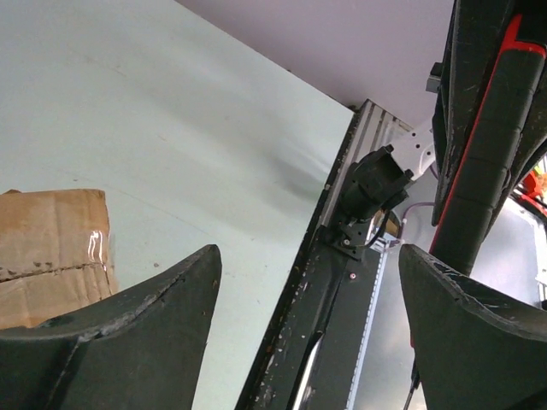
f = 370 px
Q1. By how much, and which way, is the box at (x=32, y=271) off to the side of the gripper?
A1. 7.0 in left

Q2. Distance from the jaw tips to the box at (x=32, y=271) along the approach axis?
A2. 1.3 in

